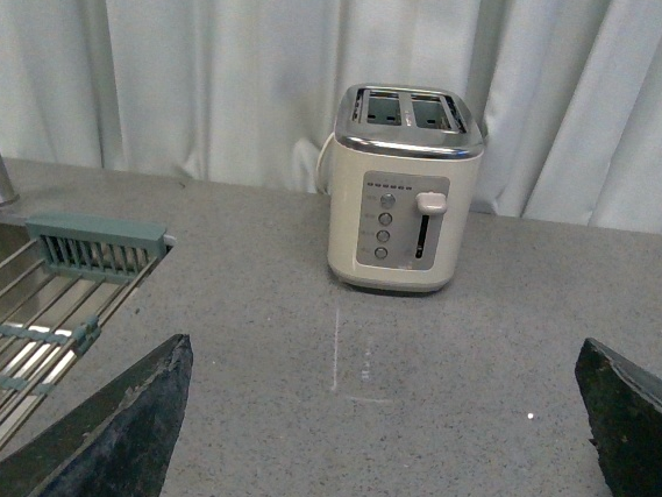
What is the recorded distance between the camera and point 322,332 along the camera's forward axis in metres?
0.48

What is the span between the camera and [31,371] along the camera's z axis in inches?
19.35

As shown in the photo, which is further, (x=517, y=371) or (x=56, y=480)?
(x=517, y=371)

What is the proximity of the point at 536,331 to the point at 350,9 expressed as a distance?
0.46m

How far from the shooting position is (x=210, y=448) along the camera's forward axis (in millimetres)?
355

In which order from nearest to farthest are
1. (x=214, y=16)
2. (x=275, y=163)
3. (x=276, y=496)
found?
(x=276, y=496), (x=214, y=16), (x=275, y=163)

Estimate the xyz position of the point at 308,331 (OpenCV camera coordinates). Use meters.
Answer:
(-0.023, 0.085, 0.476)

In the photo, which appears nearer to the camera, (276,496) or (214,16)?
(276,496)

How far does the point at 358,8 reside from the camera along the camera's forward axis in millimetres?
608

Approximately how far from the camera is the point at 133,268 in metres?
0.65

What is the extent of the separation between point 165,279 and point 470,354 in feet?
1.15

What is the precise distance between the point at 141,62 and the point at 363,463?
635mm

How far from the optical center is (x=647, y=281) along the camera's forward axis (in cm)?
58.8

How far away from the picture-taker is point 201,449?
35.4 centimetres

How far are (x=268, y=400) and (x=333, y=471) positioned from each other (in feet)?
0.28

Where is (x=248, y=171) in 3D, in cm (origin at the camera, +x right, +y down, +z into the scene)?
(-13.5, -12.5, 76.8)

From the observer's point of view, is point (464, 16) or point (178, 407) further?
point (464, 16)

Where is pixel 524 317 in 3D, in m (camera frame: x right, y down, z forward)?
(0.217, 0.077, 0.515)

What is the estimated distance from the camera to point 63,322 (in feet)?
1.84

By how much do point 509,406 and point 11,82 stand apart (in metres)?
0.85

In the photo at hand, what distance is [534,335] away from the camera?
19.24 inches

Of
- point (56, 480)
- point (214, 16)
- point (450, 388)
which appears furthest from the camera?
point (214, 16)

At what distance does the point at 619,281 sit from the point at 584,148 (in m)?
0.19
